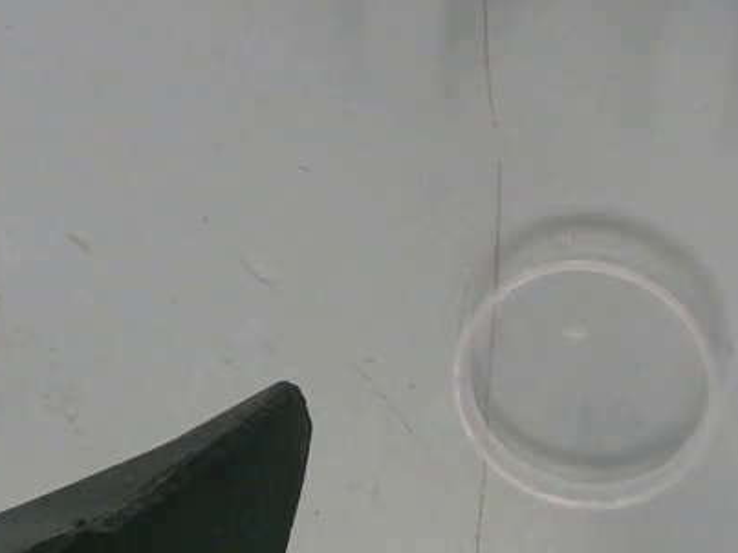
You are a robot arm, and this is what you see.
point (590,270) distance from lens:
18.9 centimeters
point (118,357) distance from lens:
24.7 centimeters
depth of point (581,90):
18.0 centimeters
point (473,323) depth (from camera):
20.4 centimeters
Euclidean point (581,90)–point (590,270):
4.3 centimeters
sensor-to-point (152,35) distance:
21.6 centimeters
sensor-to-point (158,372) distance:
24.3 centimeters
